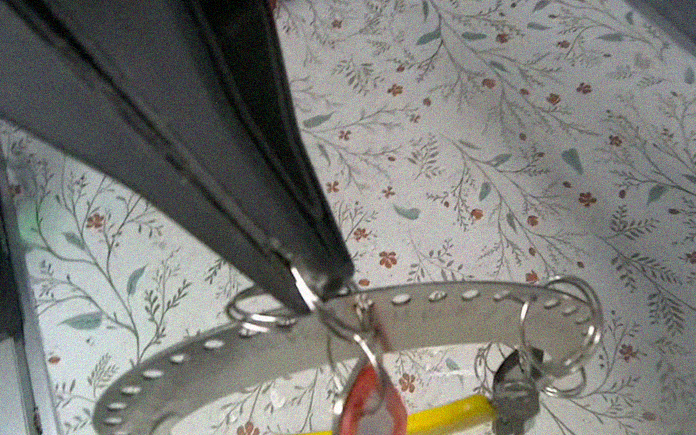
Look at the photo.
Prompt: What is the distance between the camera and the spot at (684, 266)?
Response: Estimated at 39.2cm.

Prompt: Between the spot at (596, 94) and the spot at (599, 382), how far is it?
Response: Best guess: 30.3cm.

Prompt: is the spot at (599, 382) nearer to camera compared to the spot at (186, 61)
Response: No.

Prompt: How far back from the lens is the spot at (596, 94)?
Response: 50.7cm, roughly.

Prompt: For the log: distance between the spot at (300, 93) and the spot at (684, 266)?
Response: The distance is about 42.6cm.

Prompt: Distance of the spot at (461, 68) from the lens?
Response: About 55.3cm.

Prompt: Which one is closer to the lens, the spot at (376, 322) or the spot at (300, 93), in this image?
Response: It looks like the spot at (376, 322) is nearer.

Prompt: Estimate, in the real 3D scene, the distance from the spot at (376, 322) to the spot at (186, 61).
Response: About 5.6cm.

